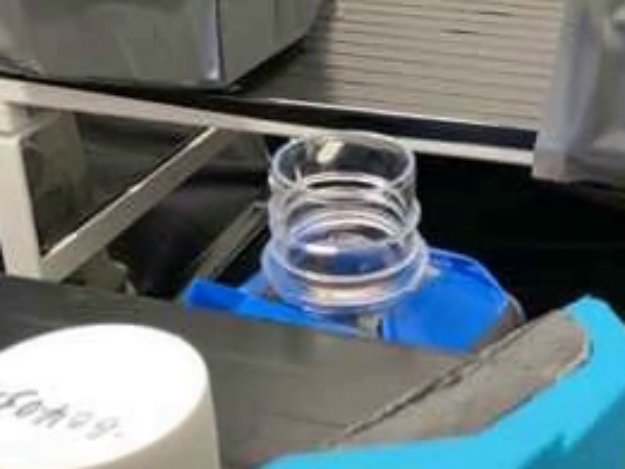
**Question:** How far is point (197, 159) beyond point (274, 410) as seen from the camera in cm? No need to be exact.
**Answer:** 34

